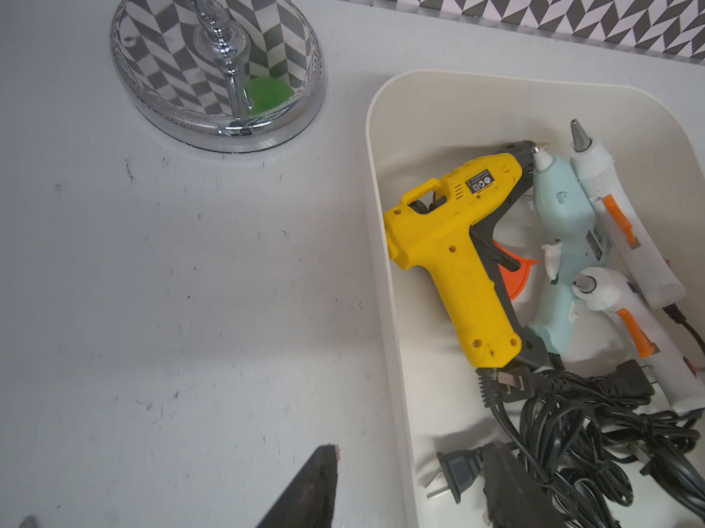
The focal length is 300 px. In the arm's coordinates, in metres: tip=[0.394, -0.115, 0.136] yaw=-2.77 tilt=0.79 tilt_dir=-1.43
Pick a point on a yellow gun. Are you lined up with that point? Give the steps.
Yellow gun: pixel (451, 237)
Going straight down, the gripper lands at: (345, 401)
Offset right in the image ≈ 0.063 m
Offset up in the image ≈ 0.098 m
Image right, in the arm's axes = (cos(yaw), sin(yaw)) = (cos(-2.77), sin(-2.77)) = (-0.932, -0.363)
Image up, in the arm's axes = (-sin(yaw), cos(yaw)) = (0.363, -0.932)
Move = offset right · image right + offset up · image up = 0.063 · (-0.932, -0.363) + 0.098 · (0.363, -0.932) = (-0.023, -0.114) m
Target = tip + move = (0.394, -0.115) + (-0.023, -0.114) = (0.371, -0.229) m
Length of the move = √((-0.023)² + (-0.114)²) = 0.116 m
Lined up (within 0.02 m)? 0.116 ≥ 0.02, so no
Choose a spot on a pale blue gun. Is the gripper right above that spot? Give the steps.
Pale blue gun: pixel (562, 214)
Going straight down, the gripper lands at: (345, 401)
Offset right in the image ≈ 0.156 m
Offset up in the image ≈ 0.124 m
Image right, in the arm's axes = (cos(yaw), sin(yaw)) = (cos(-2.77), sin(-2.77)) = (-0.932, -0.363)
Image up, in the arm's axes = (-sin(yaw), cos(yaw)) = (0.363, -0.932)
Move = offset right · image right + offset up · image up = 0.156 · (-0.932, -0.363) + 0.124 · (0.363, -0.932) = (-0.100, -0.172) m
Target = tip + move = (0.394, -0.115) + (-0.100, -0.172) = (0.294, -0.287) m
Length of the move = √((-0.100)² + (-0.172)²) = 0.199 m
Lined up (within 0.02 m)? 0.199 ≥ 0.02, so no
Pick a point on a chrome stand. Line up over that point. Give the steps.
Chrome stand: pixel (218, 81)
Going straight down, the gripper lands at: (345, 401)
Offset right in the image ≈ -0.105 m
Offset up in the image ≈ 0.217 m
Image right, in the arm's axes = (cos(yaw), sin(yaw)) = (cos(-2.77), sin(-2.77)) = (-0.932, -0.363)
Image up, in the arm's axes = (-sin(yaw), cos(yaw)) = (0.363, -0.932)
Move = offset right · image right + offset up · image up = -0.105 · (-0.932, -0.363) + 0.217 · (0.363, -0.932) = (0.177, -0.164) m
Target = tip + move = (0.394, -0.115) + (0.177, -0.164) = (0.571, -0.279) m
Length of the move = √(0.177² + (-0.164)²) = 0.241 m
Lined up to begin with (within 0.02 m)? 0.241 ≥ 0.02, so no
